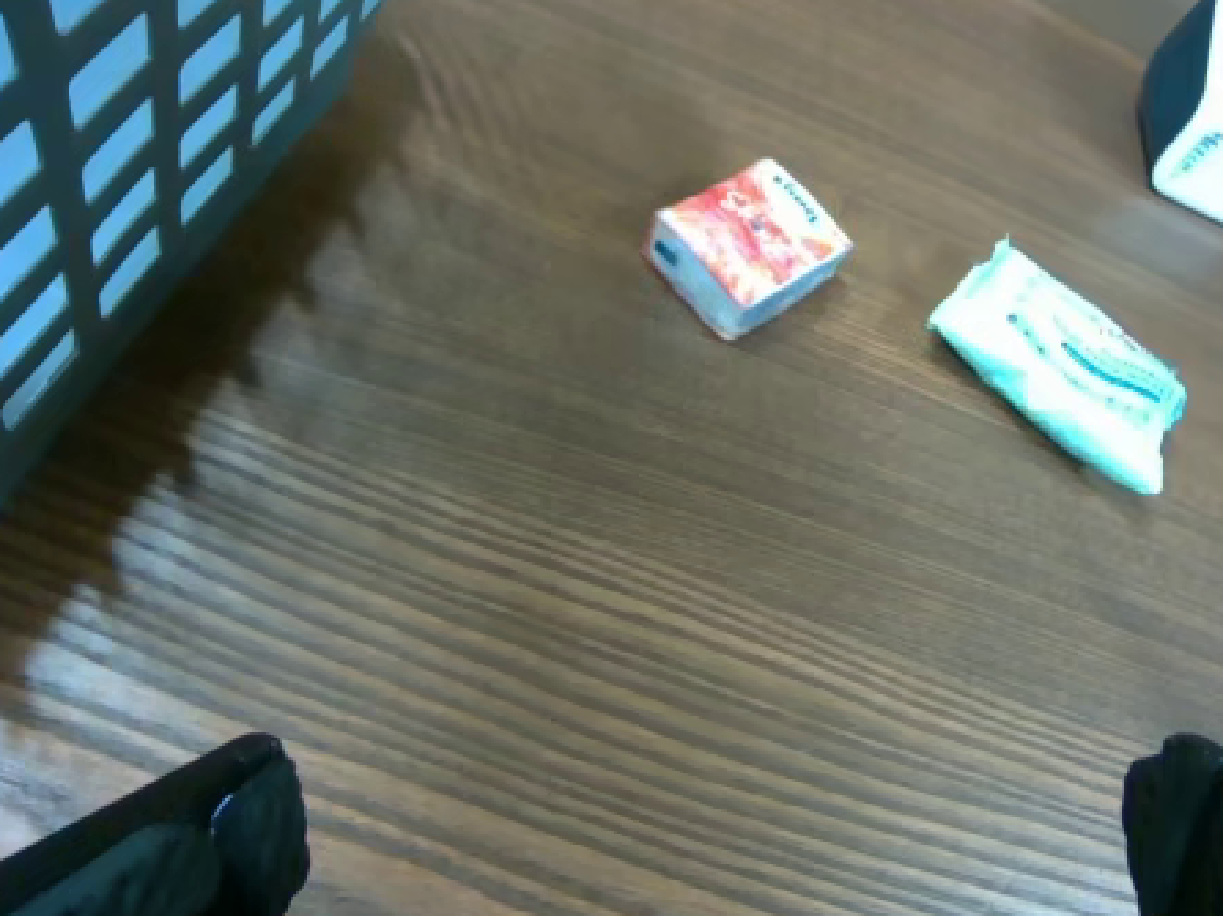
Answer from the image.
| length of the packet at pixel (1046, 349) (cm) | 11.1 |
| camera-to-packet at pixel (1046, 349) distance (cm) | 38.6 |
